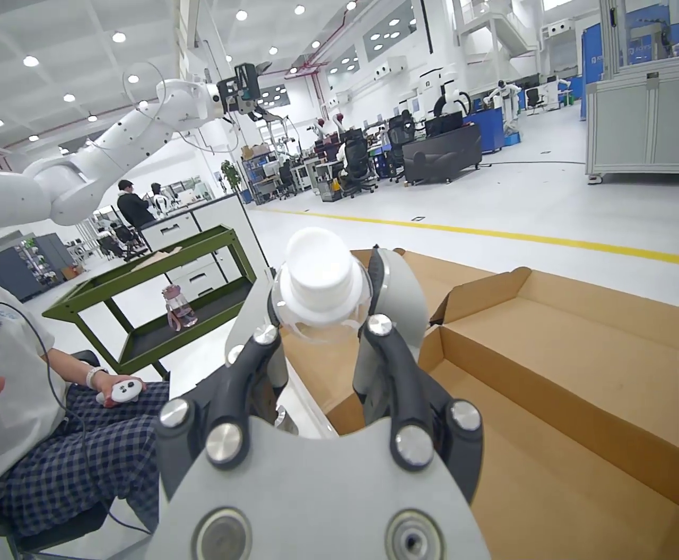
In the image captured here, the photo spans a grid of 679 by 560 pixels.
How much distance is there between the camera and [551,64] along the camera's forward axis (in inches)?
186.17

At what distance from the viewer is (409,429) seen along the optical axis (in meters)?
0.059

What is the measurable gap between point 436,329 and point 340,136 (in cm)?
482.9

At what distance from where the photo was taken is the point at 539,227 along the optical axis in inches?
71.04

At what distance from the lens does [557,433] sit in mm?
259

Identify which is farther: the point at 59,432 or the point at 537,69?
the point at 537,69

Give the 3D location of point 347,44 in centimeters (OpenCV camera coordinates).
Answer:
(46.4, -540.6, 574.3)

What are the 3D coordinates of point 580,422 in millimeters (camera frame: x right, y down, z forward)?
(261, 155, 234)

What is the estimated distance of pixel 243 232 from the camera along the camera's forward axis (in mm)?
2019

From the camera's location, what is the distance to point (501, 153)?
426.9cm

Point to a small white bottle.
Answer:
(319, 264)

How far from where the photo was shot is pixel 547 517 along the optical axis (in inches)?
8.10

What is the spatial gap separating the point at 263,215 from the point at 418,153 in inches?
131.92

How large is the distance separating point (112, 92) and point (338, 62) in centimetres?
513.4

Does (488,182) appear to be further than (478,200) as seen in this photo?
Yes

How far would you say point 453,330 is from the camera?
1.166 feet

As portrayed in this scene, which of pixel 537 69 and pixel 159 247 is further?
pixel 537 69

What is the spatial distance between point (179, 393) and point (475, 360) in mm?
582
